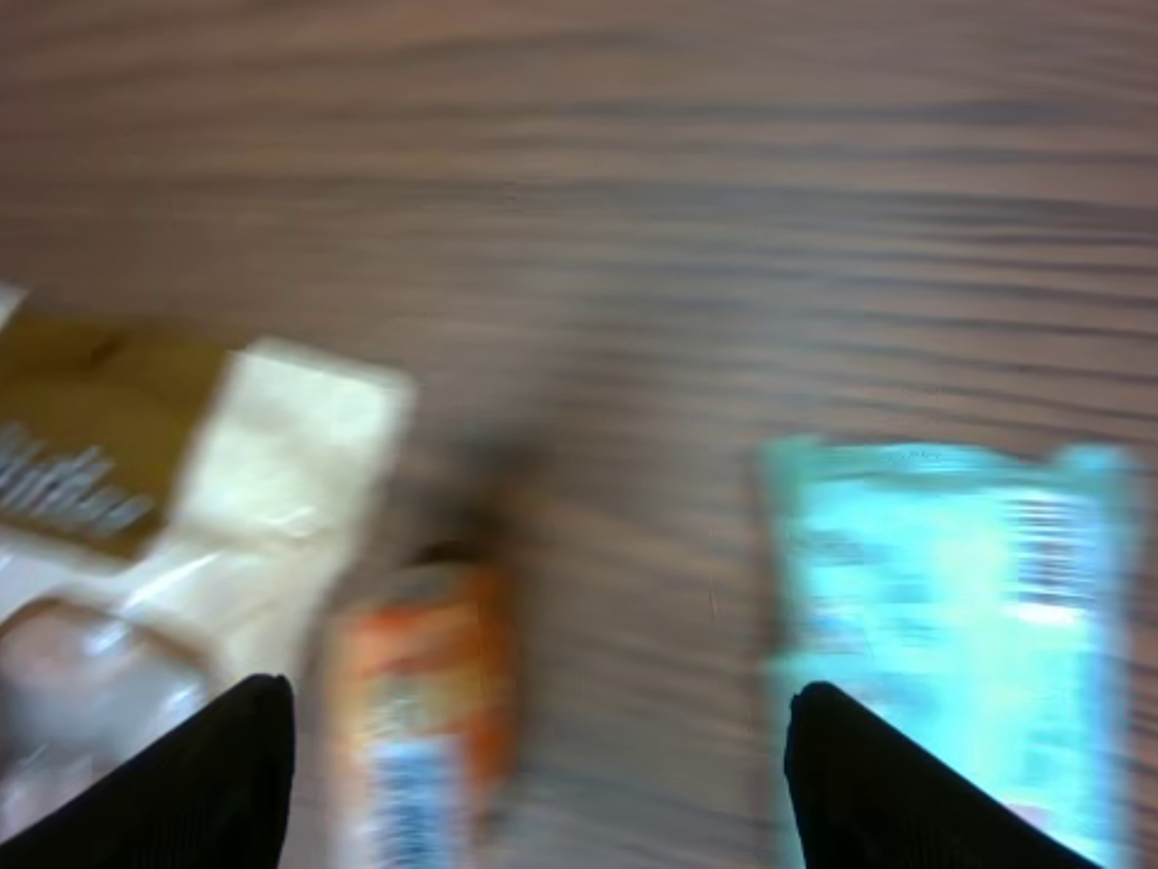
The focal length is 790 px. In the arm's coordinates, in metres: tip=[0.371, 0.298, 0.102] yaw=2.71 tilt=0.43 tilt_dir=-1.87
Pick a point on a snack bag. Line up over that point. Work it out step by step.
Snack bag: pixel (954, 546)
Going straight down, the gripper lands at: (574, 565)
Offset right in the image: about 0.086 m
Offset up in the image: about 0.010 m
Image right, in the arm's axes = (cos(yaw), sin(yaw)) = (cos(2.71), sin(2.71)) = (-0.908, 0.418)
Image up, in the arm's axes = (-sin(yaw), cos(yaw)) = (-0.418, -0.908)
Move = offset right * image right + offset up * image up = 0.086 * (-0.908, 0.418) + 0.010 * (-0.418, -0.908) = (-0.082, 0.027) m
Target = tip + move = (0.371, 0.298) + (-0.082, 0.027) = (0.289, 0.325) m
Distance to move = sqrt((-0.082)^2 + 0.027^2) = 0.086 m
Lined up before the move (within 0.02 m)? 0.086 >= 0.02, so no
